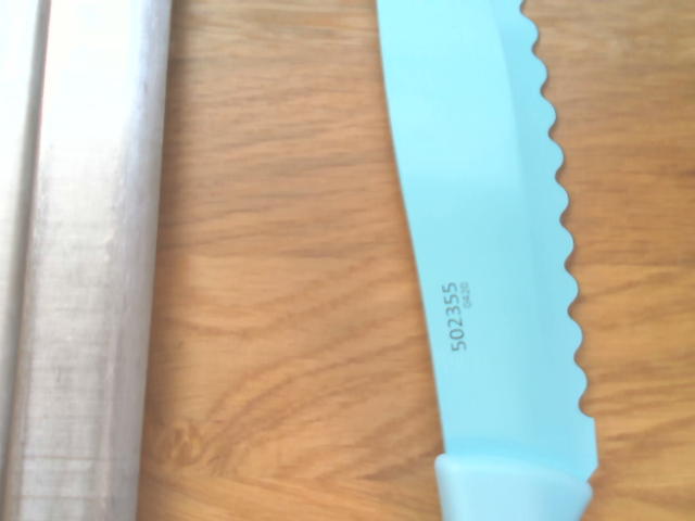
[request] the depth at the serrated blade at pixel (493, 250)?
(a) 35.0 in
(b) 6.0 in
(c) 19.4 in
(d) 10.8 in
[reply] b
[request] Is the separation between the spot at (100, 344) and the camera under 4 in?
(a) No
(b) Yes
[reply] a
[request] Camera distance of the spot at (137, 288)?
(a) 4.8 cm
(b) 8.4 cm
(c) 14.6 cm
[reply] c
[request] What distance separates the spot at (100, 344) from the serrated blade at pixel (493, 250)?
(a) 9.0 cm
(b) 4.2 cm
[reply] a
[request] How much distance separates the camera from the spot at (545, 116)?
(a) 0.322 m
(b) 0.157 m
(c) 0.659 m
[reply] b
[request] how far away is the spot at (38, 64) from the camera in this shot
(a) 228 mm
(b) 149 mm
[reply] b
